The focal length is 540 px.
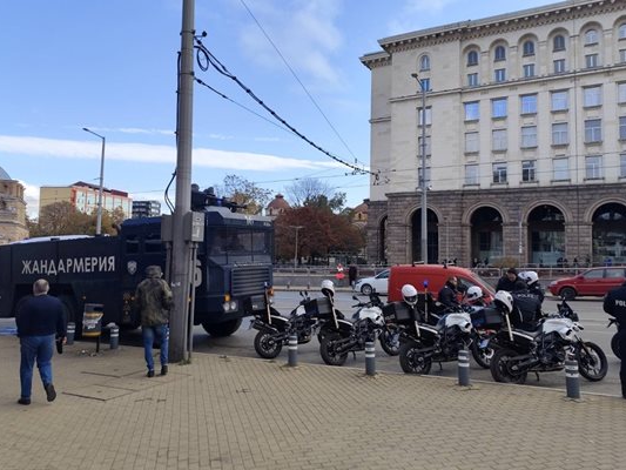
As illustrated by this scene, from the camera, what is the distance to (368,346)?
28.6 feet

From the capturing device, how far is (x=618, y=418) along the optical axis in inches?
244

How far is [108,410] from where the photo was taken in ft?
22.3

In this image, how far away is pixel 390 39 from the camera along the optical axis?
60.0 m

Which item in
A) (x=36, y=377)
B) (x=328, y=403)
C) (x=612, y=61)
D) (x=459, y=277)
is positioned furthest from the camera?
(x=612, y=61)

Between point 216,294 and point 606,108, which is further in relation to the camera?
point 606,108

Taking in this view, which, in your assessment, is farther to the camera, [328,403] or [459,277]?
[459,277]

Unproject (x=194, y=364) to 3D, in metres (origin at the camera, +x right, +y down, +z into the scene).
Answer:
(-2.11, 2.31, 9.71)

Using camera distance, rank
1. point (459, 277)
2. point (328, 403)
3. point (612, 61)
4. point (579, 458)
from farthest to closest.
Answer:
point (612, 61)
point (459, 277)
point (328, 403)
point (579, 458)

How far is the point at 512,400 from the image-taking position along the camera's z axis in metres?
7.12

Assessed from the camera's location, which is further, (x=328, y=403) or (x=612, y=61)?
(x=612, y=61)

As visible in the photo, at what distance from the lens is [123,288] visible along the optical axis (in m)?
12.2

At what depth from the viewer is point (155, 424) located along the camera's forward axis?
6.21m

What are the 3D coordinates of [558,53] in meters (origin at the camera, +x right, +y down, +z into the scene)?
(23.66, -17.48, 51.75)

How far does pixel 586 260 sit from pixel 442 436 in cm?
4743

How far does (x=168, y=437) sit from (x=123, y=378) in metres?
3.20

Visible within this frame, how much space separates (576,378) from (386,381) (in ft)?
8.83

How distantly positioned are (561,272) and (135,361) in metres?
30.2

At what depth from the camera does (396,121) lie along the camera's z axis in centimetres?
5937

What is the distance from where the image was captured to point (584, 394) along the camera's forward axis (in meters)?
7.37

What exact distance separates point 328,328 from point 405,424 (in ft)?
14.1

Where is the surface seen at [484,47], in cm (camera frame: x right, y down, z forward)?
(1756, -1918, 5518)

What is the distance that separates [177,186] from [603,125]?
49.9 m
